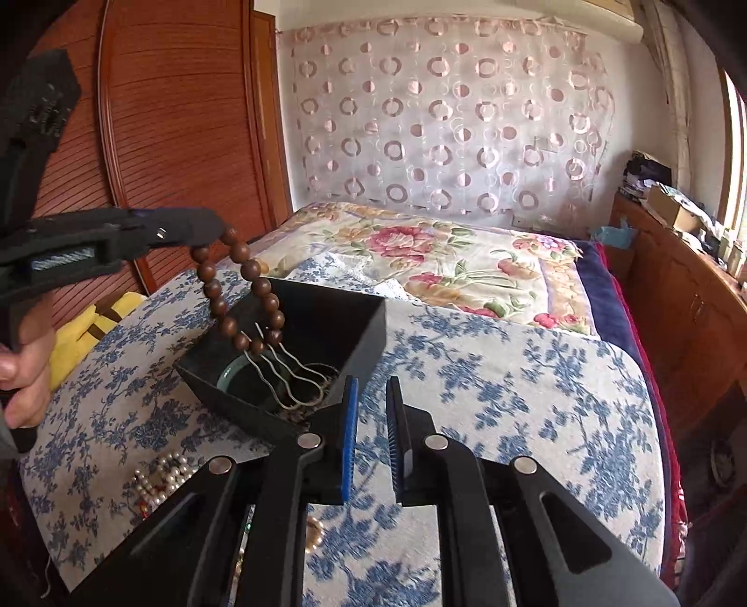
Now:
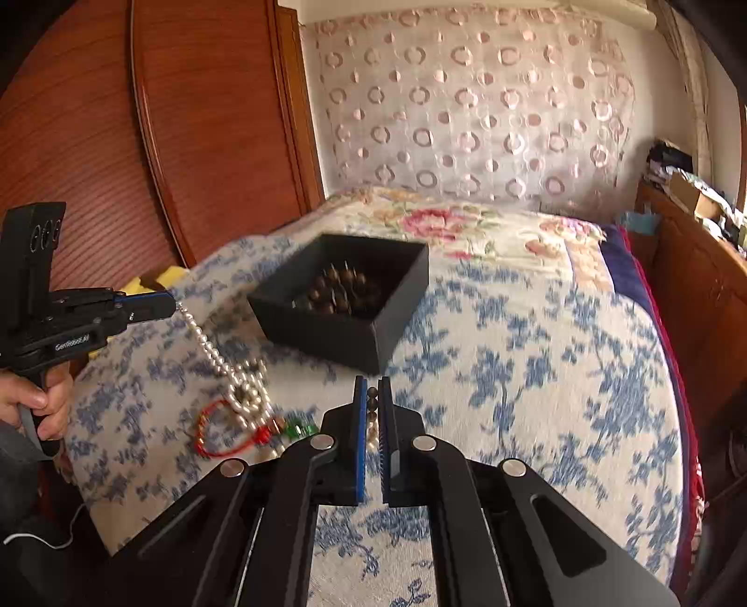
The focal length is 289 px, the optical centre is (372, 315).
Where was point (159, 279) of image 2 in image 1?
[115, 306]
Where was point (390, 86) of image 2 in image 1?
[363, 97]
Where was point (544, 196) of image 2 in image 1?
[516, 210]
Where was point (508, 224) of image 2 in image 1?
[480, 242]
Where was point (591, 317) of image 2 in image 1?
[575, 376]
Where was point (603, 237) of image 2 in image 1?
[579, 254]
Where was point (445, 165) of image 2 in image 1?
[416, 179]
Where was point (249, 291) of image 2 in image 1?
[188, 342]
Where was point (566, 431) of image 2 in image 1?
hidden
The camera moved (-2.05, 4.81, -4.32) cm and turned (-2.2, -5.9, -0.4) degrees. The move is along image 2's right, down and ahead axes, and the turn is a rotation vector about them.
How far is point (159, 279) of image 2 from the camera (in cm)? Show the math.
Same point in image 1: (115, 306)
Lens distortion: too large to triangulate
Estimated depth ≈ 58.3 cm
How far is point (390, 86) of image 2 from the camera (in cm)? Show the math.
Same point in image 1: (363, 97)
Lens distortion: too large to triangulate
Estimated depth ≈ 155.2 cm
